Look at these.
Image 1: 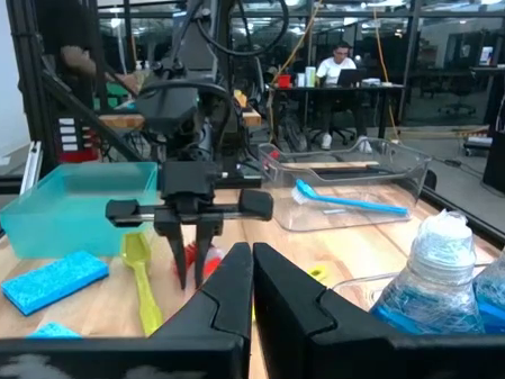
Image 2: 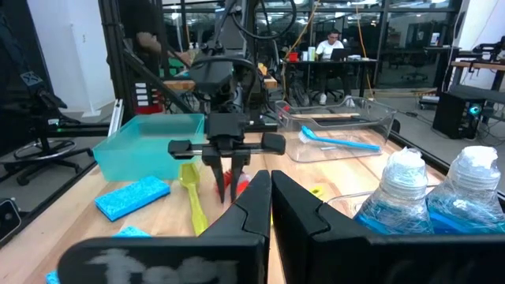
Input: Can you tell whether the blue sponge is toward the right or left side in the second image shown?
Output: Left
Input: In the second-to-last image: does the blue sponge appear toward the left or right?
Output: Left
